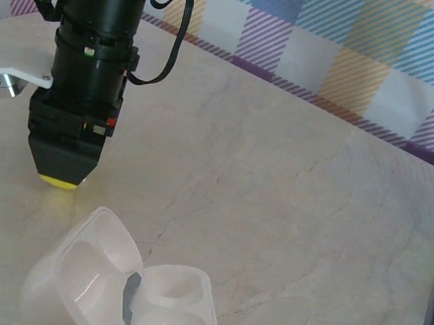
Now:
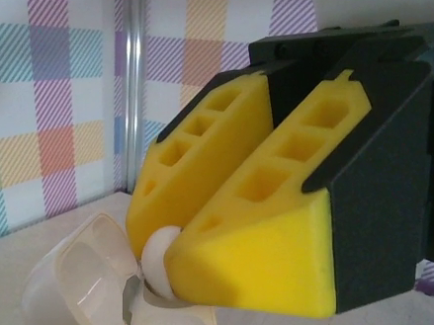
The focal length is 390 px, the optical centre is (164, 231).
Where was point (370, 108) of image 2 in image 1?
out of view
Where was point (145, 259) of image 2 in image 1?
moved
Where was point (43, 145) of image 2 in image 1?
out of view
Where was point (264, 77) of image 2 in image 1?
out of view
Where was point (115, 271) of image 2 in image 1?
moved
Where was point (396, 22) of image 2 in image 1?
out of view
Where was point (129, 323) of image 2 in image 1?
moved
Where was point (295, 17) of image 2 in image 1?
out of view
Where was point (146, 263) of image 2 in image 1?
moved
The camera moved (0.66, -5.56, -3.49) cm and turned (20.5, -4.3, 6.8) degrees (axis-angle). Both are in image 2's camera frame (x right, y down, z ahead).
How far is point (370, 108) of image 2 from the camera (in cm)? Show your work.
Same point in image 1: out of view, so can't triangulate
Depth ≈ 8.2 cm
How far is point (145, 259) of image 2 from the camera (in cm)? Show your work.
Same point in image 1: it moved, so can't triangulate
Depth ≈ 9.9 cm
